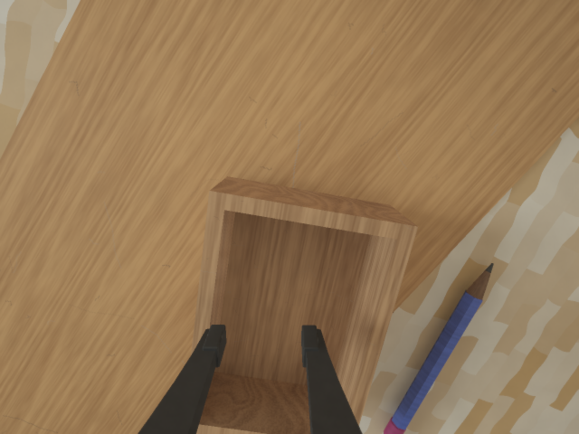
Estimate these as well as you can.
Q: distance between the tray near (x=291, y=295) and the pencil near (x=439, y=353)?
About 9.2 cm.
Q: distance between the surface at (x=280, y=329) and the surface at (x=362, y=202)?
About 8.7 cm.
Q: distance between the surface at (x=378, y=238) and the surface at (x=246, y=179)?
About 7.3 cm.
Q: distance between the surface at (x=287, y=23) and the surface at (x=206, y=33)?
About 3.7 cm.
